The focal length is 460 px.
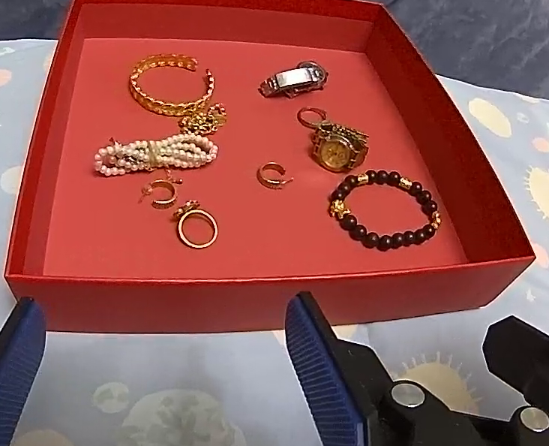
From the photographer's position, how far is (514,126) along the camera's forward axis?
1.242 ft

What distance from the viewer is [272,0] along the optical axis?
321 millimetres

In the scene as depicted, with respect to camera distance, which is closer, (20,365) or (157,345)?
(20,365)

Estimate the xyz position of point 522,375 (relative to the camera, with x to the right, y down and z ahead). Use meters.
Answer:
(0.074, 0.044, 0.117)

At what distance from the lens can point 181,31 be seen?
325 millimetres

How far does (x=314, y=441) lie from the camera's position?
18.5cm

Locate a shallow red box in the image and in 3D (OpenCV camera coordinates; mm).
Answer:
(263, 300), at (-4, 30, 182)

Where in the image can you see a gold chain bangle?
(171, 84)

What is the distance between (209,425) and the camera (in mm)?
178

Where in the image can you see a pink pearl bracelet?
(158, 154)

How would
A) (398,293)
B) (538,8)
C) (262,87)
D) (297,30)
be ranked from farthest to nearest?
(538,8) > (297,30) > (262,87) > (398,293)

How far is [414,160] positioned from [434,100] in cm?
4.2

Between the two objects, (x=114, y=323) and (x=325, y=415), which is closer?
(x=325, y=415)

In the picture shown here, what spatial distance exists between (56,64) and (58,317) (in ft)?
0.46

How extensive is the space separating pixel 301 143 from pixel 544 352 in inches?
8.14

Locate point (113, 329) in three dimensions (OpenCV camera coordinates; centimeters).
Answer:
(-6.6, 4.6, 18.5)

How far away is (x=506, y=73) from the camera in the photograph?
86.4 centimetres

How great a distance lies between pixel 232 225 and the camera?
241 mm

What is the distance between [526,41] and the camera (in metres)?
0.84

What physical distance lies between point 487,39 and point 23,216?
91.7cm

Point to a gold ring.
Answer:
(197, 227)

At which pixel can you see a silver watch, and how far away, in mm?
[295,79], 301 mm

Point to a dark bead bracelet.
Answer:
(385, 206)
